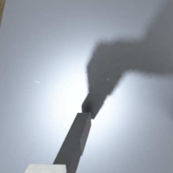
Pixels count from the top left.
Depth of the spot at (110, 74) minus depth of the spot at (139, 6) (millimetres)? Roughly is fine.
Around 29 millimetres, I think.
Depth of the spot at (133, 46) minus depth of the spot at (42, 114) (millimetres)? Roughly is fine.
Around -50 millimetres, I think.
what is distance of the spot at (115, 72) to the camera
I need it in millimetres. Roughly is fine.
Its depth is about 152 millimetres.
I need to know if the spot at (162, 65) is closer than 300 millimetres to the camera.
Yes.
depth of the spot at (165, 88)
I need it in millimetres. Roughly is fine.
Roughly 146 millimetres.
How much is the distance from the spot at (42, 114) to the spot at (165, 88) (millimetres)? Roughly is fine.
Estimated: 127 millimetres.
